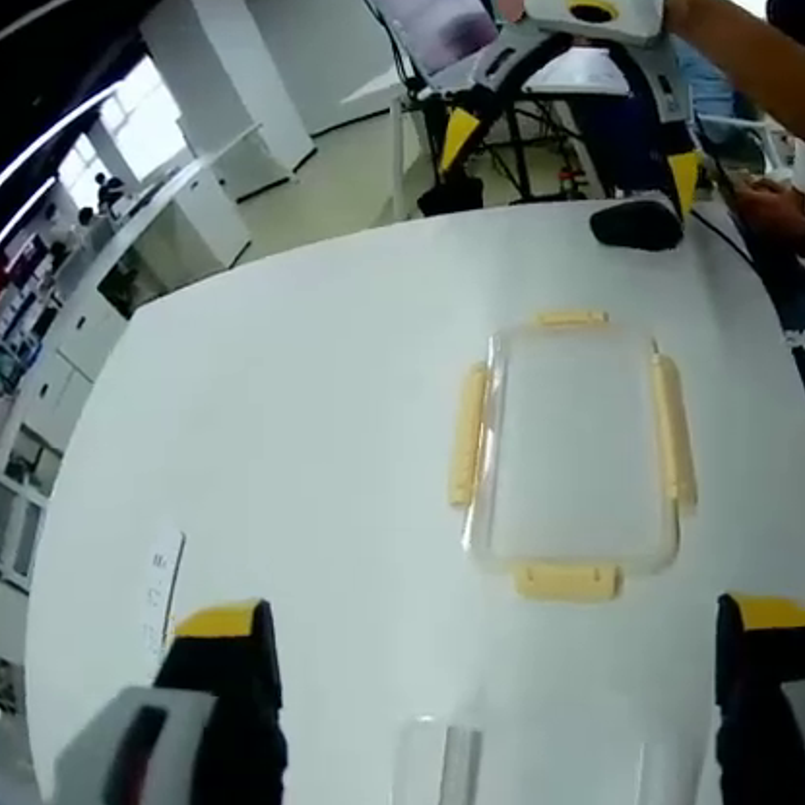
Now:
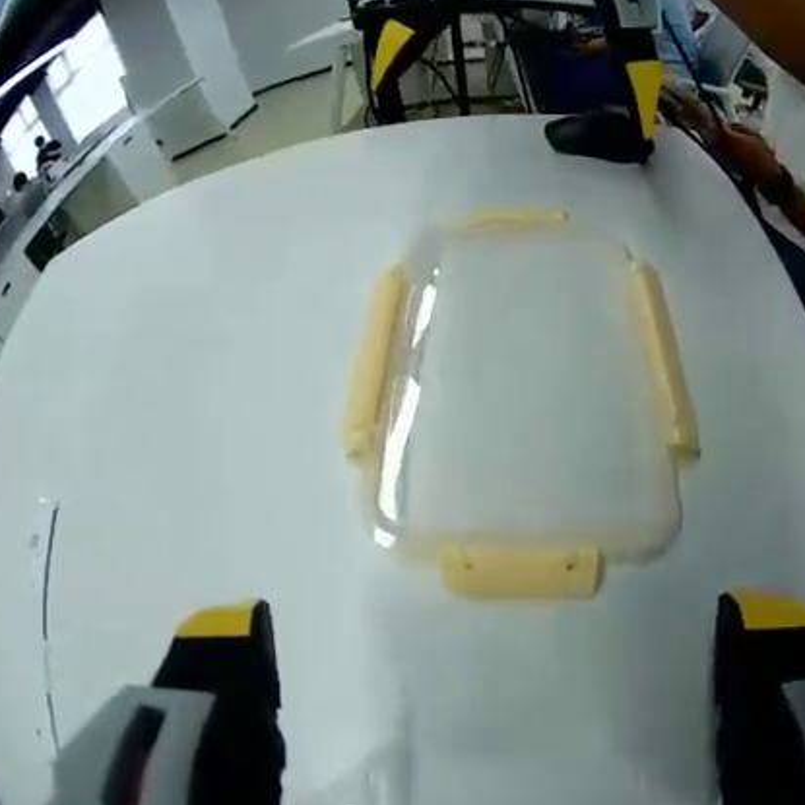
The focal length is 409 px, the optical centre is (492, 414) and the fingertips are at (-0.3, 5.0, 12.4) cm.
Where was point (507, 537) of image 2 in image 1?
[556, 559]
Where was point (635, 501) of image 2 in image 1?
[646, 534]
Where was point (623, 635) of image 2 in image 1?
[634, 625]
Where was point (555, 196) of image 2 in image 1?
[600, 288]
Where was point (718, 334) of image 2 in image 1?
[721, 409]
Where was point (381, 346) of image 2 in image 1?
[473, 426]
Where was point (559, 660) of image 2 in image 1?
[588, 642]
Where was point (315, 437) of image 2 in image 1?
[412, 486]
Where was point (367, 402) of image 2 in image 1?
[466, 467]
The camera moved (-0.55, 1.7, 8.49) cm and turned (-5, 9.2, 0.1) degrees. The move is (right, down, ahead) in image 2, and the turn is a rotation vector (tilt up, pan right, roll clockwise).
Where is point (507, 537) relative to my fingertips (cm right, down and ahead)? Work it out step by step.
Same point in image 1: (556, 559)
Lens distortion: too large to triangulate
Depth by eye ~ 16.7 cm
Right of the camera ~ 0.6 cm
Down from the camera ~ 5.2 cm
From the fingertips = (right, down, depth) - fingertips = (0.6, 5.2, 16.7) - (-0.3, 5.0, 12.4) = (0.9, 0.2, 4.3) cm
Is that point where the fingertips would close? no
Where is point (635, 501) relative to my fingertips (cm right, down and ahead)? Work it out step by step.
Same point in image 1: (646, 534)
Lens distortion: too large to triangulate
Depth by eye ~ 17.0 cm
Right of the camera ~ 6.3 cm
Down from the camera ~ 3.8 cm
From the fingertips = (right, down, depth) - fingertips = (6.3, 3.8, 17.0) - (-0.3, 5.0, 12.4) = (6.6, -1.2, 4.6) cm
Is that point where the fingertips would close? no
